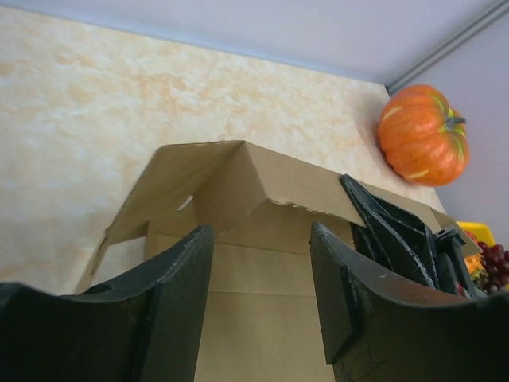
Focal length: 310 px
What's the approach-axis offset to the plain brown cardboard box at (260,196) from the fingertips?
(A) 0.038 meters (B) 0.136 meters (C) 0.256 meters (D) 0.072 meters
A
